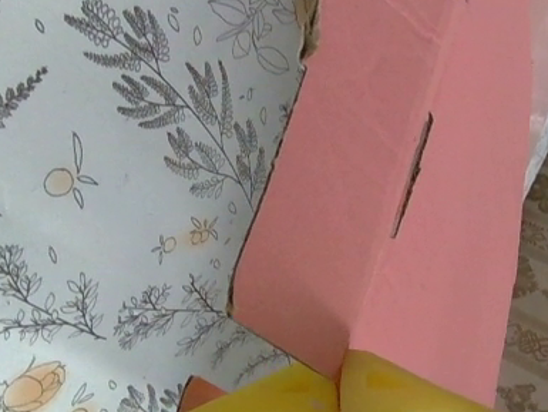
The surface at (145, 225) appears at a camera distance of 18.4 cm.
Relative to the camera, the surface at (231, 388) sits at a depth of 26.9 cm.
The surface at (174, 22) sits 16.0 cm from the camera.
